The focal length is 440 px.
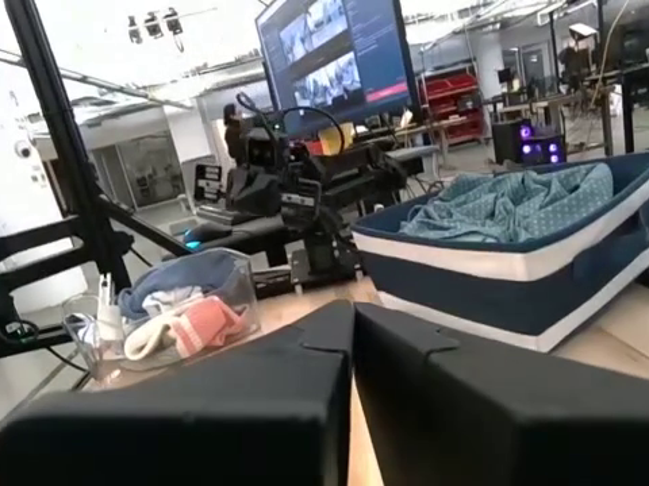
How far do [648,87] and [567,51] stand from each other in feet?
2.64

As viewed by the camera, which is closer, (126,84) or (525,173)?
(525,173)

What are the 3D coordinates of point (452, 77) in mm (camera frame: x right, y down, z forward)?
(1406, -1829, 4892)

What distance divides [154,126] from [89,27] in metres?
1.15

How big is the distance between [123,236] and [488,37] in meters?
5.07

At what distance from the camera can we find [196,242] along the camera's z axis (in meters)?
1.01

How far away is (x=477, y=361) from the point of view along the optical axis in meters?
0.06

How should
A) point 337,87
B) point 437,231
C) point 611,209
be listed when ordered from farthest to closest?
point 337,87 → point 437,231 → point 611,209

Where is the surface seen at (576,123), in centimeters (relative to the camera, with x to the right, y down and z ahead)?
(262.1, -124.5, 463.3)

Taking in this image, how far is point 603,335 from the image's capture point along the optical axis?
1.463 ft

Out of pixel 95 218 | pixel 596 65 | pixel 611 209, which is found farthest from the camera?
pixel 596 65

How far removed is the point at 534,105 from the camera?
4.80m

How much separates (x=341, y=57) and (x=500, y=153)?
425.7cm

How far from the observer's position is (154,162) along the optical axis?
472.4cm

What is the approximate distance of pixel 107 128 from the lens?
15.102 feet

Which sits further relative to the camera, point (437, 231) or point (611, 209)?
point (437, 231)

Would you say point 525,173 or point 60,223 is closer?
point 525,173

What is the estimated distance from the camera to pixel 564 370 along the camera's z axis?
0.192 feet

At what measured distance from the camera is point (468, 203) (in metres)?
0.60

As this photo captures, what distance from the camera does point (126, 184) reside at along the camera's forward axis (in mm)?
4711

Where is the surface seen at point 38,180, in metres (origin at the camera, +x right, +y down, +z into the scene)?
(-2.745, -0.603, 4.104)

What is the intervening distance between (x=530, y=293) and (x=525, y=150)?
4.92 metres

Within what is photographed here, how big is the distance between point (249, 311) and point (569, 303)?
0.42m
